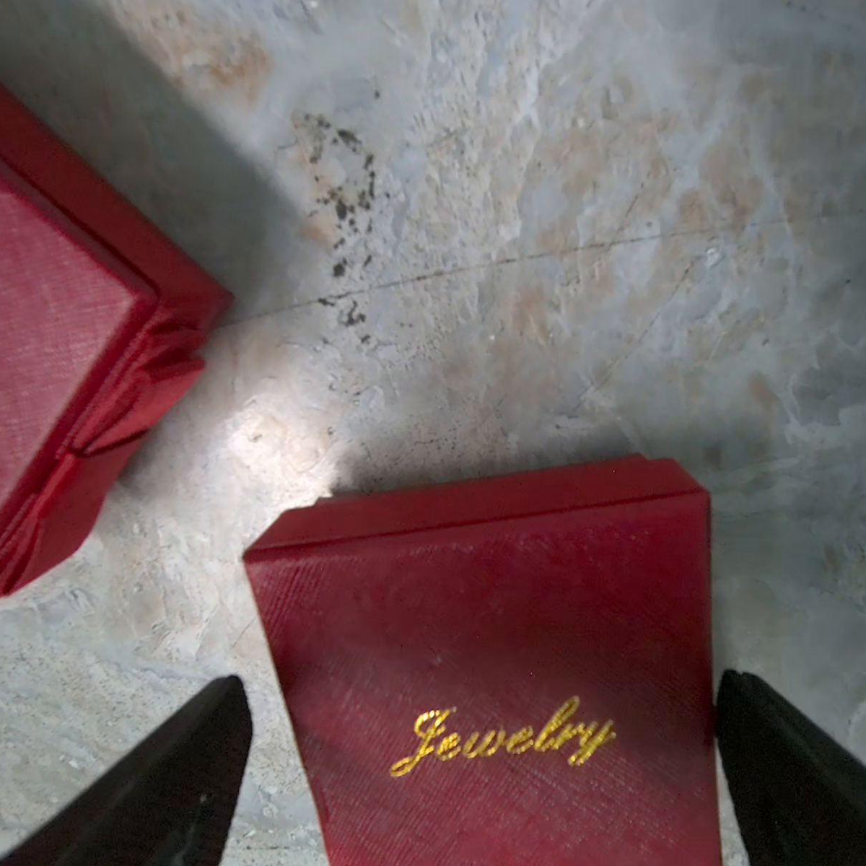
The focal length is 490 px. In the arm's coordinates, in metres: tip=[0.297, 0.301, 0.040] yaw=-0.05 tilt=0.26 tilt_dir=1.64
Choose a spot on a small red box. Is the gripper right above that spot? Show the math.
Small red box: at (485, 620)
Where the gripper would land: (474, 705)
Offset right in the picture ~ 0.002 m
Offset up in the picture ~ 0.019 m
Picture right, in the arm's axes = (cos(yaw), sin(yaw)) = (cos(-0.05), sin(-0.05)) = (0.999, -0.050)
Picture up, in the arm's axes = (-sin(yaw), cos(yaw)) = (0.050, 0.999)
Move = offset right * picture right + offset up * picture up = 0.002 * (0.999, -0.050) + 0.019 * (0.050, 0.999) = (0.003, 0.019) m
New position = tip + move = (0.297, 0.301) + (0.003, 0.019) = (0.300, 0.320) m
Distance to move = sqrt(0.003**2 + 0.019**2) = 0.019 m
Lined up (within 0.02 m)? 0.019 < 0.02, so yes
